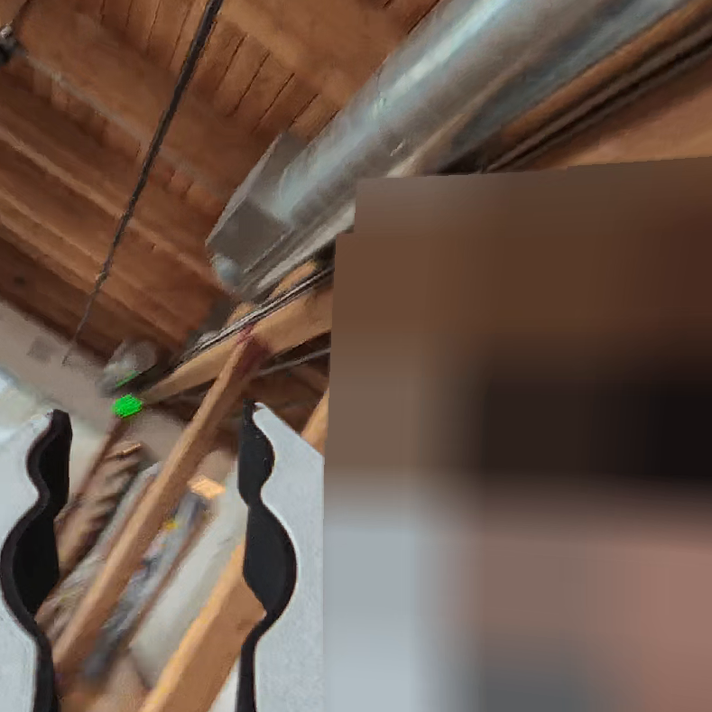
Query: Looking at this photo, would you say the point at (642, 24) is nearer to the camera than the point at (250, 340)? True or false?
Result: true
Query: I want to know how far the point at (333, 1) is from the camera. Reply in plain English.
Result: The estimated depth of the point at (333, 1) from the camera is 287 centimetres.
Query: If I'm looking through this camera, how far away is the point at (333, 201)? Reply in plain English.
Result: In this image, the depth of the point at (333, 201) is roughly 277 centimetres.
